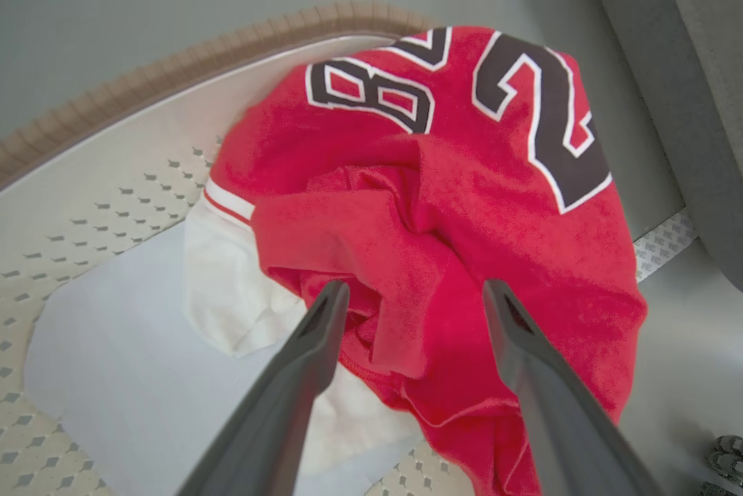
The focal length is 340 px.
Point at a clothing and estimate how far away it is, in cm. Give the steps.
Location: (412, 180)
Opposite edges: (329, 61), (623, 406)
Apparent span = sqrt((623 - 329)^2 + (406 - 61)^2) = 453 px
Physical span ≈ 20.2 cm
Distance from the camera = focal length * physical span / apparent span = 340 * 20.2 / 453 = 15.2 cm
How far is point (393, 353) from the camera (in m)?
0.151
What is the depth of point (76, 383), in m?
0.178
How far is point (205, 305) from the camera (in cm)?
20.6
